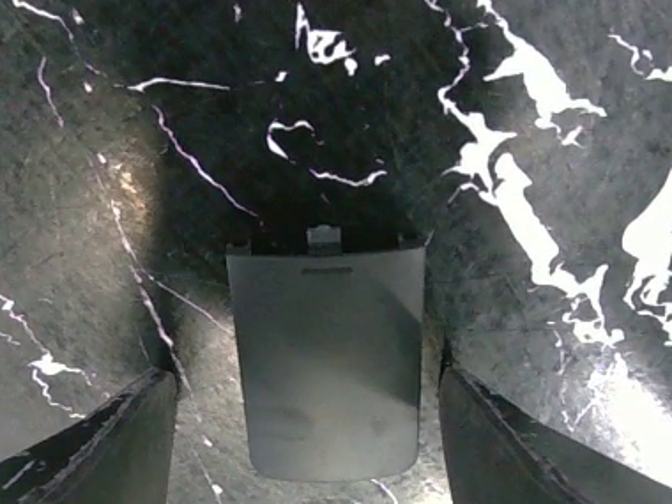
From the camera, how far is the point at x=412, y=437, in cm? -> Approximately 15.0 centimeters.
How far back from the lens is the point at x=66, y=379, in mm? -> Depth: 148 millimeters.
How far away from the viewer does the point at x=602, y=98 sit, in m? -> That's 0.127 meters.
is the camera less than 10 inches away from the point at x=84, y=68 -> yes
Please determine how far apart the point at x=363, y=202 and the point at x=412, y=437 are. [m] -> Approximately 0.054 meters.
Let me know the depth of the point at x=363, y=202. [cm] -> 13.3 centimeters.
